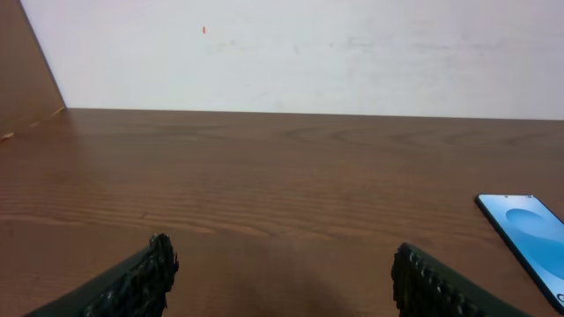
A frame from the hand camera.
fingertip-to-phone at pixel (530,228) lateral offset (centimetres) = 27.6 to the right
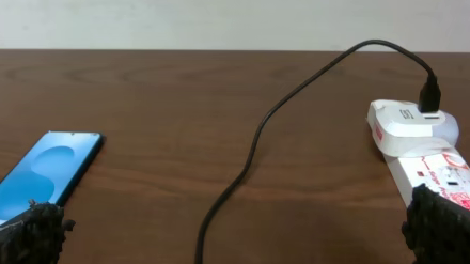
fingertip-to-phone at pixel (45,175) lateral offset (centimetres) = 18.0 to the left
